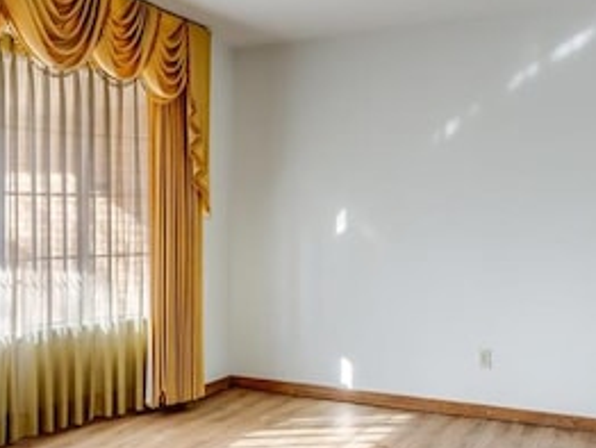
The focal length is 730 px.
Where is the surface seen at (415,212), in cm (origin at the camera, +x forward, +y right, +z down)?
(470, 73, -7)

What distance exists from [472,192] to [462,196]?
60mm

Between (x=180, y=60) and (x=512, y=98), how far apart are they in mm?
2014

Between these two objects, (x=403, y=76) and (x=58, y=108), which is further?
(x=403, y=76)

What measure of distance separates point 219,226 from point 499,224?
6.21ft

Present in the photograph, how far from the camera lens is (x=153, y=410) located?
14.5 feet

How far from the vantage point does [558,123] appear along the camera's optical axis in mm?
4375

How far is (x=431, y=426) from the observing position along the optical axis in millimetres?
4292

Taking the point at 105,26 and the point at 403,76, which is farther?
the point at 403,76

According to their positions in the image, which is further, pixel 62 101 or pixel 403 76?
pixel 403 76

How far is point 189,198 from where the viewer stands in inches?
184

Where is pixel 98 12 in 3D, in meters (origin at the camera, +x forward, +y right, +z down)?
(3.73, -1.04, -1.10)

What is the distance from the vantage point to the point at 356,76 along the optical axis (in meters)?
4.87

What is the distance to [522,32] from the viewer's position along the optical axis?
14.6 feet

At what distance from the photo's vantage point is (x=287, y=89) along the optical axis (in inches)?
200

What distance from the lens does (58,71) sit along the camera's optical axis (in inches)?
142

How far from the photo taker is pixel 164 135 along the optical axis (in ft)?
14.7

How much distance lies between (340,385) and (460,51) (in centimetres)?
228

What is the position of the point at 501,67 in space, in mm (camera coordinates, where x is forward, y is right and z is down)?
(4484, 1206, -937)

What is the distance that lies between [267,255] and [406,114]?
4.46 feet

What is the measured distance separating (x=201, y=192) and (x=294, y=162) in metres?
0.70
